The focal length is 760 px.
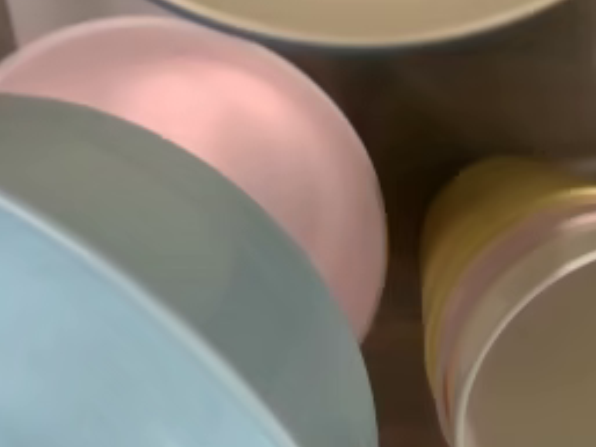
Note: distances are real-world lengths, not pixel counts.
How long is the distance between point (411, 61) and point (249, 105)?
2.15 inches

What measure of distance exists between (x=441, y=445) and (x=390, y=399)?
0.099 feet

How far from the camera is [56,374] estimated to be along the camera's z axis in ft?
0.409

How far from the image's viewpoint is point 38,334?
0.402 ft

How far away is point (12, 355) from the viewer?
0.411 ft

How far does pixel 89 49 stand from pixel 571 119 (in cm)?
15.4

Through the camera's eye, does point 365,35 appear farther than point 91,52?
No

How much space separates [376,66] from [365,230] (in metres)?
0.053

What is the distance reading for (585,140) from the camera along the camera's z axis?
251mm

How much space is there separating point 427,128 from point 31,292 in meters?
0.160

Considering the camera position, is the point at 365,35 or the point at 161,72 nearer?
the point at 365,35

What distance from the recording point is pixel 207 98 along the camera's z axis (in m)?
0.233

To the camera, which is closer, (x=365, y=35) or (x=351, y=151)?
(x=365, y=35)

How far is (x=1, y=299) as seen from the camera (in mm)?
122

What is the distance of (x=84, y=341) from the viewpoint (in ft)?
0.398

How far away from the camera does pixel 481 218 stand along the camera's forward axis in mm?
192

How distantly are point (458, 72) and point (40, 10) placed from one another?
0.129 m

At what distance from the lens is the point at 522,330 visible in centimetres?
14.6

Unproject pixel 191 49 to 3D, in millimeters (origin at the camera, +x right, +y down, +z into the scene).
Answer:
(-30, -50, 227)

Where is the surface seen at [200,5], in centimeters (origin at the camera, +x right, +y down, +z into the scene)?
(-2.1, -4.9, 17.6)

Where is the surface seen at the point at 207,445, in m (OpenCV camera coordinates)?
(-0.014, 0.036, 0.123)
